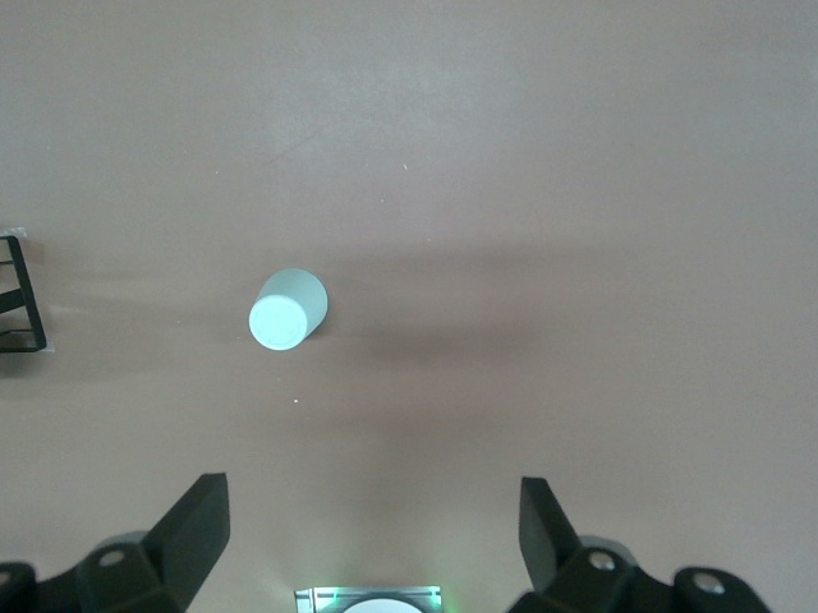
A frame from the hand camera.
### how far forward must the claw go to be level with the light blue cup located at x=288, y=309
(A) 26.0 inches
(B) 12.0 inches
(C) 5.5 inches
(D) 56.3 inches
(B)

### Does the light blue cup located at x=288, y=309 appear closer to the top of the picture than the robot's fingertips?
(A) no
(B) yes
(B)

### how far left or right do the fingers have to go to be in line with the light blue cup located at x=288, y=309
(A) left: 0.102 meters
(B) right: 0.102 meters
(A)

